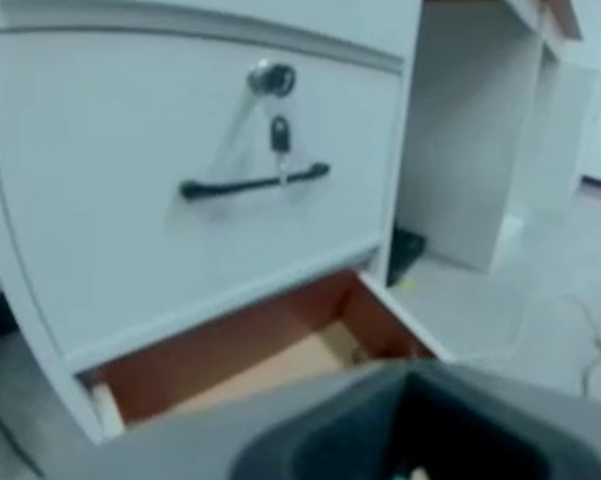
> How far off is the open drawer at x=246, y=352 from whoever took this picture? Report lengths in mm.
338
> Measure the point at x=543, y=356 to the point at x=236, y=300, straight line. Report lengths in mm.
573
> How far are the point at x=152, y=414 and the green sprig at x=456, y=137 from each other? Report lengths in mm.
no green sprig in view
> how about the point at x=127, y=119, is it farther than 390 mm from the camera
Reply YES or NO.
NO
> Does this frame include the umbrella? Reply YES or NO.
NO
